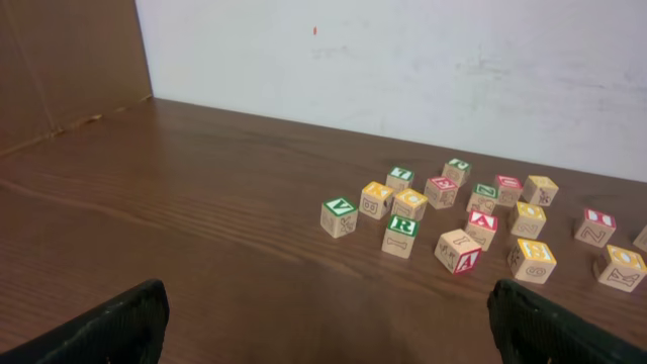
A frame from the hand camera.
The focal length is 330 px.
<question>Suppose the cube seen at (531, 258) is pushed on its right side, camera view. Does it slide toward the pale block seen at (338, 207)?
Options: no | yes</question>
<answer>yes</answer>
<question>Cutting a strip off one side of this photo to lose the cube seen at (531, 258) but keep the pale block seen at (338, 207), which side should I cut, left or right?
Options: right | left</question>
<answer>right</answer>
